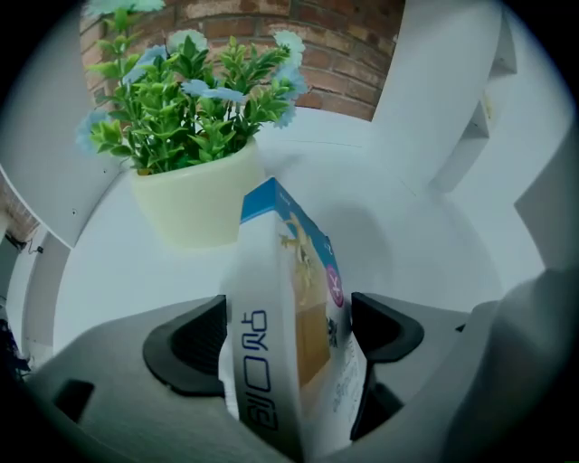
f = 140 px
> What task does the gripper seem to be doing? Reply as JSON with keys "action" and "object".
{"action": "gripping", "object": "printed package"}
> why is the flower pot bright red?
The pot isn't red, it's a pale cream colour.
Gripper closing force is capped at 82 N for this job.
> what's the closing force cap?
82 N
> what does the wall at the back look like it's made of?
It looks like it's made of brick.
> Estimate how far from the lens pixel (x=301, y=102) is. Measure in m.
0.29
